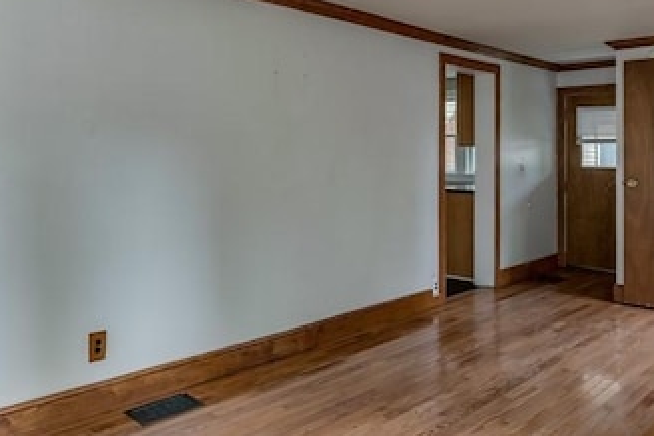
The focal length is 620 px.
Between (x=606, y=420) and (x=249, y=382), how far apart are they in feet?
5.81

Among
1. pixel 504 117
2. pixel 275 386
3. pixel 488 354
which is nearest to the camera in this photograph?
pixel 275 386

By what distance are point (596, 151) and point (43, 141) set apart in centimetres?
575

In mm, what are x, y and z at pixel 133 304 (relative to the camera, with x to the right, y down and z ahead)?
(-987, 431, 3091)

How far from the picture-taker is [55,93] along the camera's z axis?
2.69m

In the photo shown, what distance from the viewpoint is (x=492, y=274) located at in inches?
234

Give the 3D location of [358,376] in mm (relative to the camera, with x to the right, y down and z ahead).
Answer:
(161, 886, 3617)

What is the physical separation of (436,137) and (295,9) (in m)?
1.84

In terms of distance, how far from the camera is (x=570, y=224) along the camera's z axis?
6.95 metres

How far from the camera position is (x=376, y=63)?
14.9 ft

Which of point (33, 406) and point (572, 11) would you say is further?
point (572, 11)

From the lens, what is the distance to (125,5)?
115 inches

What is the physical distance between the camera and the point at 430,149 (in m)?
5.11

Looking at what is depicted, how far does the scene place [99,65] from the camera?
112 inches

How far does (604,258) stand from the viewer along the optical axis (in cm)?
680

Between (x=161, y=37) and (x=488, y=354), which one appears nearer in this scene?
(x=161, y=37)

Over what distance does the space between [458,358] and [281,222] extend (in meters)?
1.37

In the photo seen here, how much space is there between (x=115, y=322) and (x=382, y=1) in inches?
100

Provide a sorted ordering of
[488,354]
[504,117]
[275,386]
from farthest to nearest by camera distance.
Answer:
[504,117] → [488,354] → [275,386]

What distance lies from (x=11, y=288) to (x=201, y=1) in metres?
1.78

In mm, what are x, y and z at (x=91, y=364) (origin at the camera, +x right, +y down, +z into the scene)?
(-1136, 696, 2931)

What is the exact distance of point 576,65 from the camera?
6637 millimetres

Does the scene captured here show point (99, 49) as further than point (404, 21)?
No
